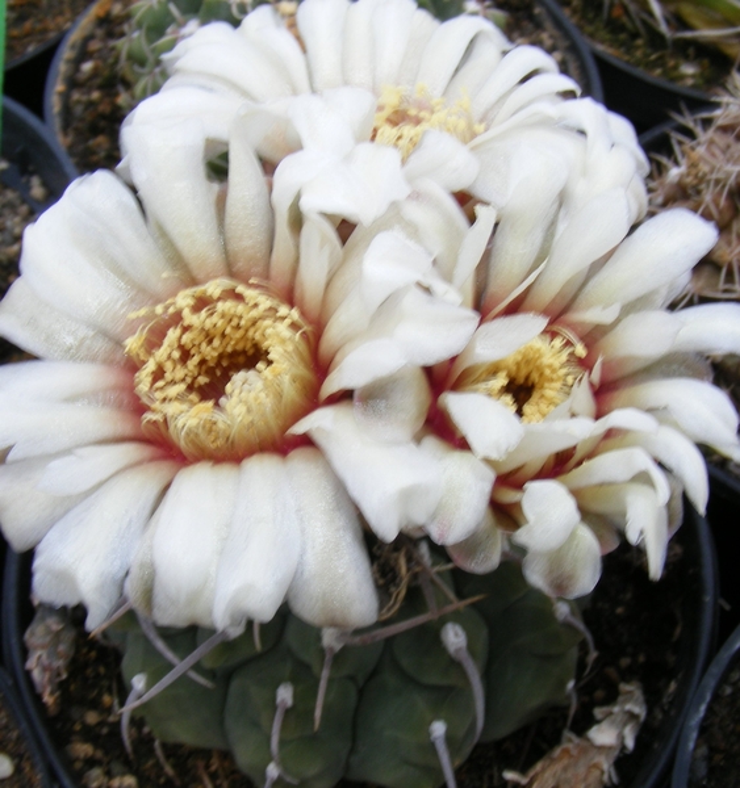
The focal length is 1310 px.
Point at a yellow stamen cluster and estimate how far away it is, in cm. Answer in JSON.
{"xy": [224, 371], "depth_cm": 14.9}
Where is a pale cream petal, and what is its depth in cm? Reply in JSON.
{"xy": [329, 549], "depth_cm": 12.2}
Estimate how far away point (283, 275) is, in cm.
13.9
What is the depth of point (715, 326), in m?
0.133
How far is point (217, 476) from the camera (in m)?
0.128
